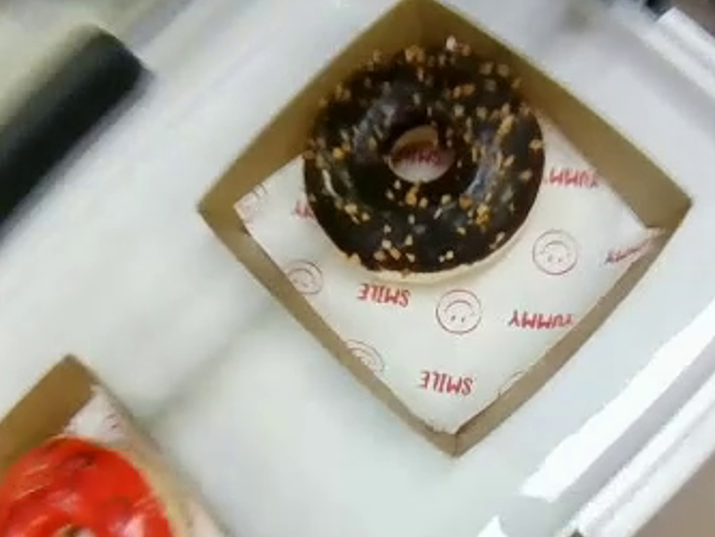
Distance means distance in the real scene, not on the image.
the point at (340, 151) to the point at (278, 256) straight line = 55 millimetres
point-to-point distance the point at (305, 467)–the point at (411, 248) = 94 millimetres
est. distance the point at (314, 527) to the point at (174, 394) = 81 millimetres
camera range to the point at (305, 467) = 296 millimetres
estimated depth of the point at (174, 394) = 315 millimetres
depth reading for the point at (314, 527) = 289 millimetres
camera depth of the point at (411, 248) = 282 millimetres
